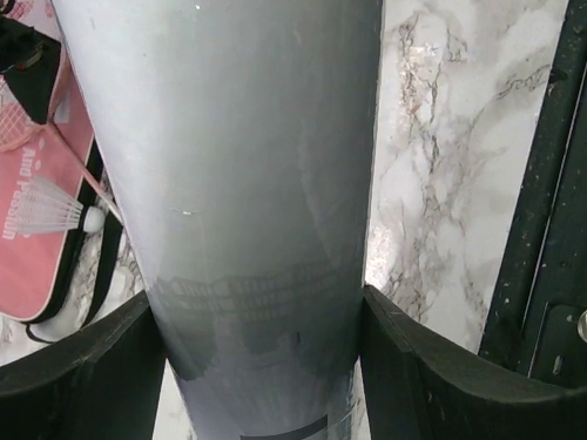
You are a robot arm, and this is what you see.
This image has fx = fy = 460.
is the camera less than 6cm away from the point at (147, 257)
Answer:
No.
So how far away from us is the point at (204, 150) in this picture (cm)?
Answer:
8.1
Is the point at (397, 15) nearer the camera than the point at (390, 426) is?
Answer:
No.
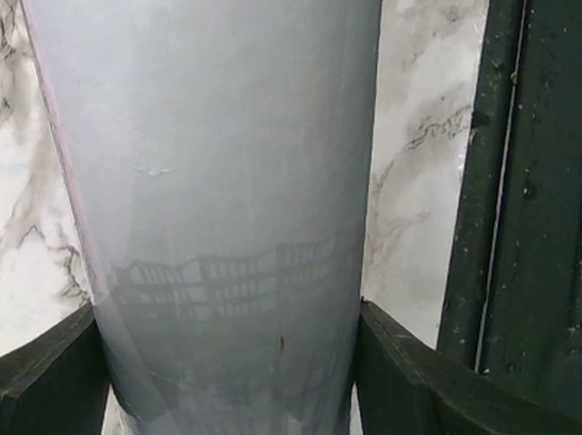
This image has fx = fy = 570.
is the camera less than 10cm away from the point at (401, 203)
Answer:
No.
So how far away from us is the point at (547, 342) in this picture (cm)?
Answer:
31.2
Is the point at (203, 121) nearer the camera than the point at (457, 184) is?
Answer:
Yes.
